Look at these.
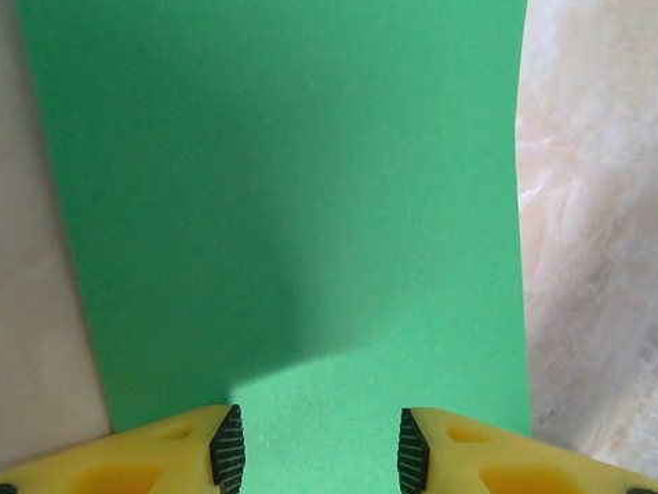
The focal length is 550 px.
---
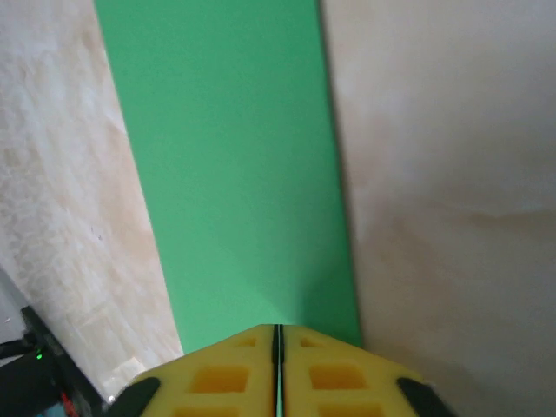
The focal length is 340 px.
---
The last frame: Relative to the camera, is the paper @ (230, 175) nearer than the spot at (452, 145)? No.
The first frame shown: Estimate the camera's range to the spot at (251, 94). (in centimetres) 7.6 centimetres.
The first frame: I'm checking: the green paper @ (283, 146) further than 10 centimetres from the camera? No.
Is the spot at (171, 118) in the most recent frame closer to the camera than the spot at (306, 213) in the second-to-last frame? No.
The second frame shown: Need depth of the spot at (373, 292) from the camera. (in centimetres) 8.2 centimetres.
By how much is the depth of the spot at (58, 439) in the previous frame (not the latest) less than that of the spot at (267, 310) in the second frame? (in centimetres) 3.5 centimetres.
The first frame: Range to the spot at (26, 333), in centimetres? 6.6 centimetres.
